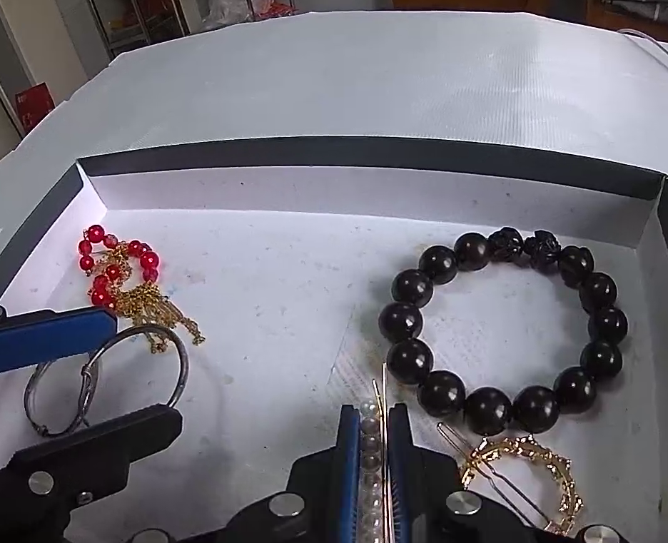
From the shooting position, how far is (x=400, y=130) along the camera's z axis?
0.800ft

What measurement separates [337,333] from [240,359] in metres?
0.037

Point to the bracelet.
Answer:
[504,331]

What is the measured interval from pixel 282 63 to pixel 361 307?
28.0 centimetres

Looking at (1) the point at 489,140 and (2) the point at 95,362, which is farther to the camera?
(1) the point at 489,140

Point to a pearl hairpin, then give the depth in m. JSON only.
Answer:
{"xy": [373, 488], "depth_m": 0.117}

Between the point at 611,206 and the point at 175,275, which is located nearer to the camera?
the point at 611,206

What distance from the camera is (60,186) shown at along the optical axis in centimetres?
21.0

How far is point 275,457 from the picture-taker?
5.10 inches

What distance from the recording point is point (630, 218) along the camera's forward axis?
0.483 feet

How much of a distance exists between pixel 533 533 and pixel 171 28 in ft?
8.733

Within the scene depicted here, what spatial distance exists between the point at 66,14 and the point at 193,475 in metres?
2.591

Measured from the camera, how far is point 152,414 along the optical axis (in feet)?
0.372

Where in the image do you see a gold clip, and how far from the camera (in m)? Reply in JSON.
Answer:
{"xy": [525, 474], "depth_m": 0.110}

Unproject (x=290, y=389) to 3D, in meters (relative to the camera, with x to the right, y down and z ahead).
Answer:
(-0.015, 0.040, 0.144)

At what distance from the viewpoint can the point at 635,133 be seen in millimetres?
215

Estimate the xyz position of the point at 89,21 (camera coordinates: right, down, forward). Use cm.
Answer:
(-138.1, -142.5, 188.2)

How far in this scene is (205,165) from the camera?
7.87 inches

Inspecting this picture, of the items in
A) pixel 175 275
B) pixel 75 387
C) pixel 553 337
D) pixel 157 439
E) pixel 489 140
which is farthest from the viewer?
pixel 489 140

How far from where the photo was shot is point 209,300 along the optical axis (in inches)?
7.05
